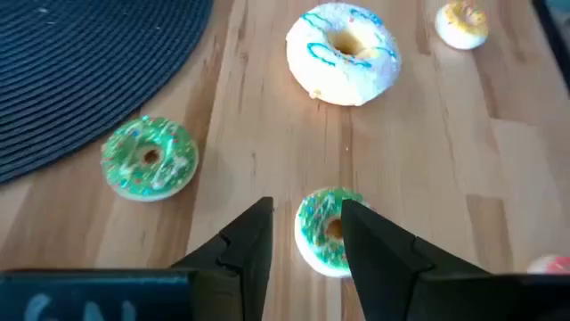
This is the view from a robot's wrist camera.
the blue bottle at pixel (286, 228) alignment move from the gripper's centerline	Not in the image.
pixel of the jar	Can't see any jar.
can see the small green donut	Yes.
